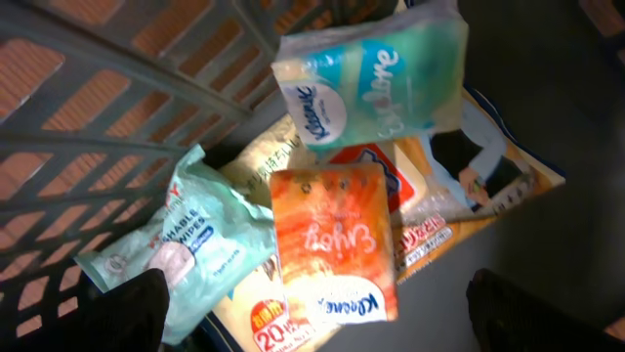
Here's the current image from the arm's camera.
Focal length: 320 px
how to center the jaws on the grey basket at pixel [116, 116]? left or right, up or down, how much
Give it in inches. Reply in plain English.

To face the grey basket at pixel [116, 116] head-on, the hand should translate 3 inches to the left and 2 inches up.

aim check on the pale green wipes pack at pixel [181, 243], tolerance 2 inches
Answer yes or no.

No

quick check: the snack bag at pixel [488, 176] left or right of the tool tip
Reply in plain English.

To line up with the snack bag at pixel [488, 176], the gripper must shift right.

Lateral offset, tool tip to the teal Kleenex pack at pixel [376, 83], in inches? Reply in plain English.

Laterally, the teal Kleenex pack at pixel [376, 83] lies away from the gripper tips by 1 inch to the right.

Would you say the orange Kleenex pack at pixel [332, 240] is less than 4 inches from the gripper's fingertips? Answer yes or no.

Yes

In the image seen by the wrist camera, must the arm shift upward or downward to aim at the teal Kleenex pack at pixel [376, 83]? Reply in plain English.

Judging by the wrist camera, the tool tip reaches alignment with the teal Kleenex pack at pixel [376, 83] by moving up.

